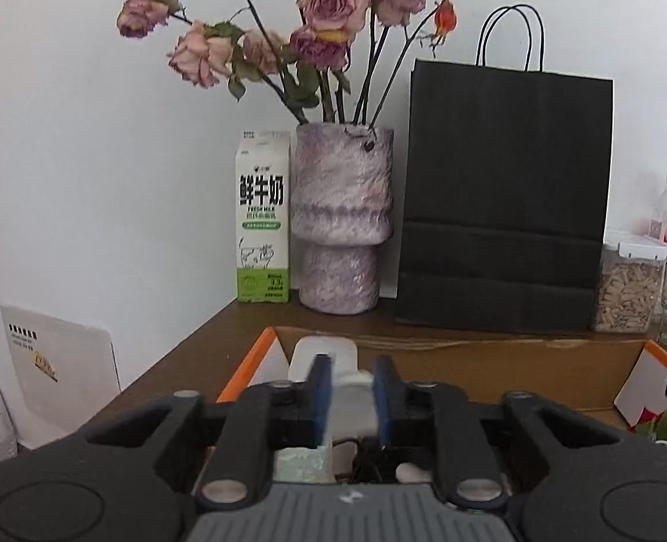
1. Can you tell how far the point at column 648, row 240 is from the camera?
0.485 m
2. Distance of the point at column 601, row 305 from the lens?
0.491 m
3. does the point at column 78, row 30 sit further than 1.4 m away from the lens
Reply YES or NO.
NO
